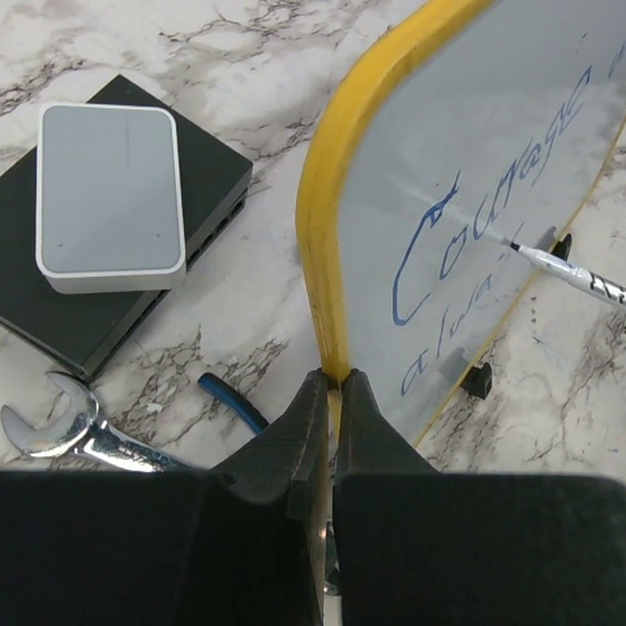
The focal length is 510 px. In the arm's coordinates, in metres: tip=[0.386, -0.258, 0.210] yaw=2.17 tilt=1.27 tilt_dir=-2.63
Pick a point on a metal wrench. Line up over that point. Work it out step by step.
Metal wrench: pixel (81, 433)
Where the gripper would land: (339, 383)
Offset right in the picture ≈ -0.105 m
Offset up in the picture ≈ 0.009 m, ignoring height (the point only appears below the landing spot because of the viewpoint)
Picture right, in the arm's axes = (cos(yaw), sin(yaw)) = (cos(2.17), sin(2.17)) = (-0.564, 0.826)
Picture up, in the arm's axes = (-sin(yaw), cos(yaw)) = (-0.826, -0.564)
Move = offset right × picture right + offset up × picture up = -0.105 × (-0.564, 0.826) + 0.009 × (-0.826, -0.564) = (0.052, -0.092) m
New position = tip + move = (0.386, -0.258) + (0.052, -0.092) = (0.438, -0.350) m
Length of the move = √(0.052² + (-0.092)²) = 0.106 m
Lined up already (within 0.02 m)? 0.106 ≥ 0.02, so no
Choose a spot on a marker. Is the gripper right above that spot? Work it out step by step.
Marker: pixel (586, 281)
Where the gripper would land: (339, 383)
Offset right in the picture ≈ 0.129 m
Offset up in the picture ≈ 0.069 m
Picture right, in the arm's axes = (cos(yaw), sin(yaw)) = (cos(2.17), sin(2.17)) = (-0.564, 0.826)
Picture up, in the arm's axes = (-sin(yaw), cos(yaw)) = (-0.826, -0.564)
Move = offset right × picture right + offset up × picture up = 0.129 × (-0.564, 0.826) + 0.069 × (-0.826, -0.564) = (-0.130, 0.068) m
New position = tip + move = (0.386, -0.258) + (-0.130, 0.068) = (0.256, -0.190) m
Length of the move = √((-0.130)² + 0.068²) = 0.147 m
Lined up (within 0.02 m)? 0.147 ≥ 0.02, so no
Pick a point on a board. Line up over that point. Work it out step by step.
Board: pixel (470, 133)
Where the gripper would land: (339, 383)
Offset right in the picture ≈ 0.019 m
Offset up in the picture ≈ 0.051 m
Picture right, in the arm's axes = (cos(yaw), sin(yaw)) = (cos(2.17), sin(2.17)) = (-0.564, 0.826)
Picture up, in the arm's axes = (-sin(yaw), cos(yaw)) = (-0.826, -0.564)
Move = offset right × picture right + offset up × picture up = 0.019 × (-0.564, 0.826) + 0.051 × (-0.826, -0.564) = (-0.053, -0.013) m
New position = tip + move = (0.386, -0.258) + (-0.053, -0.013) = (0.333, -0.271) m
Length of the move = √((-0.053)² + (-0.013)²) = 0.055 m
Lined up already (within 0.02 m)? 0.055 ≥ 0.02, so no
